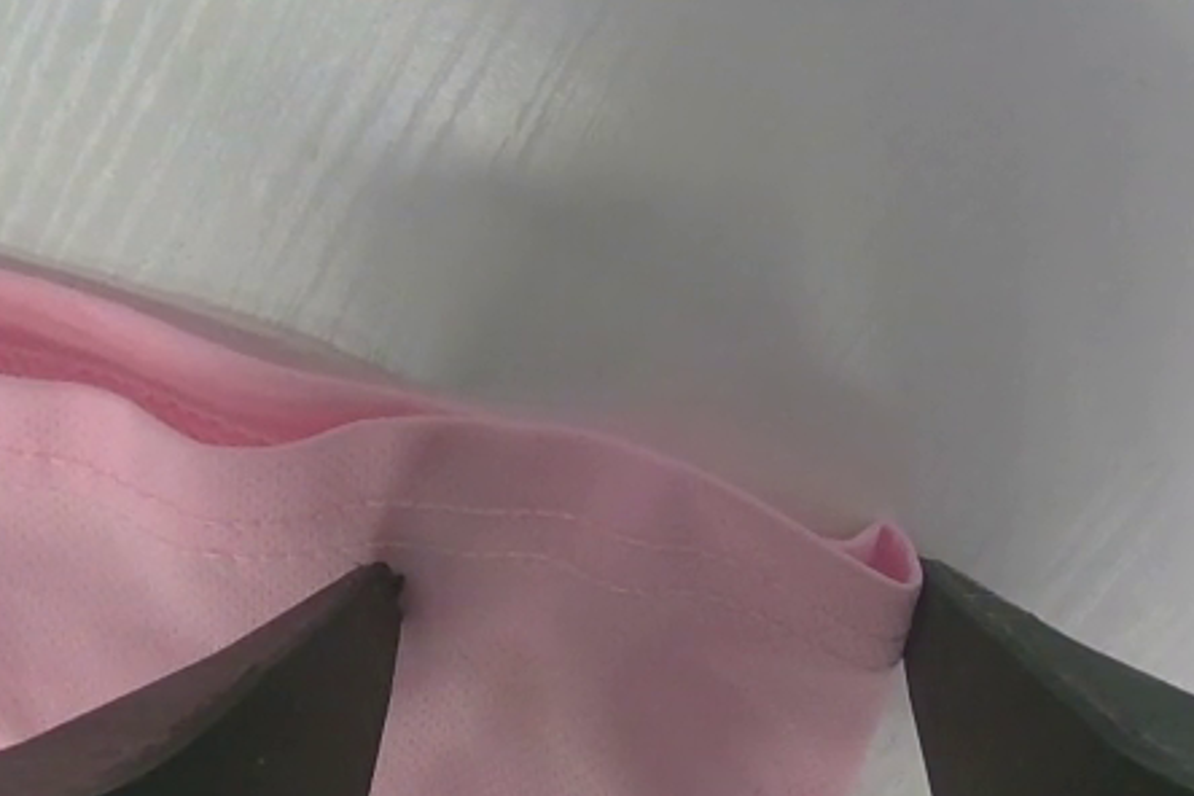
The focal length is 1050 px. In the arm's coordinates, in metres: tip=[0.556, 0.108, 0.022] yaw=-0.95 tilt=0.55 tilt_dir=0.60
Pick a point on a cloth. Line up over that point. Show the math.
Cloth: pixel (87, 493)
Where the gripper would land: (644, 592)
Gap right in the image ≈ -0.076 m
Gap up in the image ≈ 0.016 m
Image right, in the arm's axes = (cos(yaw), sin(yaw)) = (cos(-0.95), sin(-0.95)) = (0.582, -0.813)
Image up, in the arm's axes = (-sin(yaw), cos(yaw)) = (0.813, 0.582)
Move = gap right * image right + gap up * image up = -0.076 * (0.582, -0.813) + 0.016 * (0.813, 0.582) = (-0.031, 0.071) m
New position = tip + move = (0.556, 0.108) + (-0.031, 0.071) = (0.525, 0.179) m
Distance to move = sqrt((-0.031)^2 + 0.071^2) = 0.077 m
Lined up before moving (within 0.02 m)? 0.077 >= 0.02, so no
